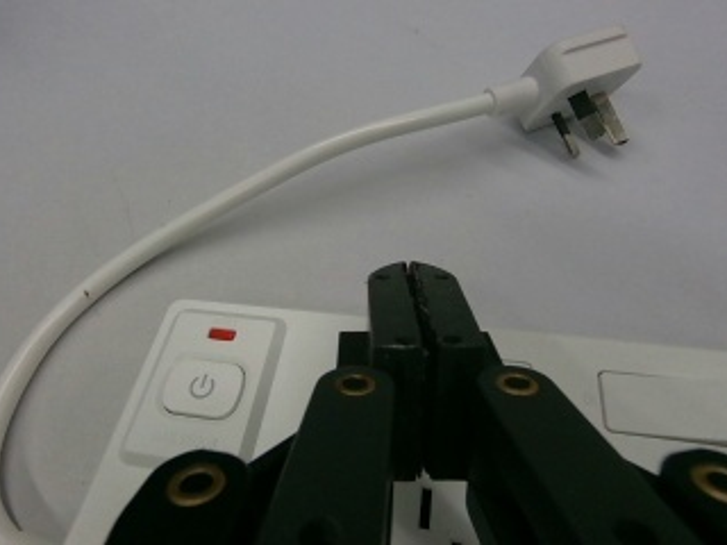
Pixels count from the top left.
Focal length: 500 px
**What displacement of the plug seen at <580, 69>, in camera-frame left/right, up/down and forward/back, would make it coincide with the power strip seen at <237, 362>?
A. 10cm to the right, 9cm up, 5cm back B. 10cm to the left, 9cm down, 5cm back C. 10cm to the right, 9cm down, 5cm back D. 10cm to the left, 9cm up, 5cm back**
B.

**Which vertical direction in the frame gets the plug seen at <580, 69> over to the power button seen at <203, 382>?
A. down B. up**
A.

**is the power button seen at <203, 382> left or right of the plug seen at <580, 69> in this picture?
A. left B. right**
A.

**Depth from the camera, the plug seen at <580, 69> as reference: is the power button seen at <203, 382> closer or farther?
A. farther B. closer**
B.

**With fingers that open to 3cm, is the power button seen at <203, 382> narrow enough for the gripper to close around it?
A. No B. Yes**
B.

